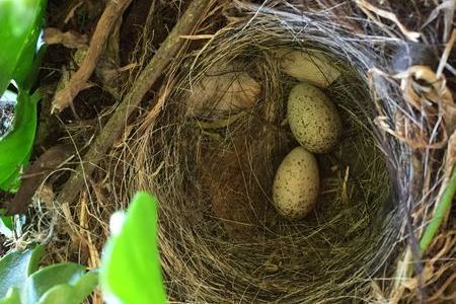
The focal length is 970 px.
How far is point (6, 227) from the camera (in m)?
0.27
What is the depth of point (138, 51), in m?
0.26
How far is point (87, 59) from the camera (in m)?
0.25
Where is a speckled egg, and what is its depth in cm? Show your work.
Location: (296, 184)
Endpoints: (290, 218), (302, 147)
Size in pixels = √((302 − 290)² + (218 − 147)²) = 72 px
True size ≈ 2.1 cm
Depth = focal length × true size / size in pixels = 970 × 2.1 / 72 = 28.3 cm
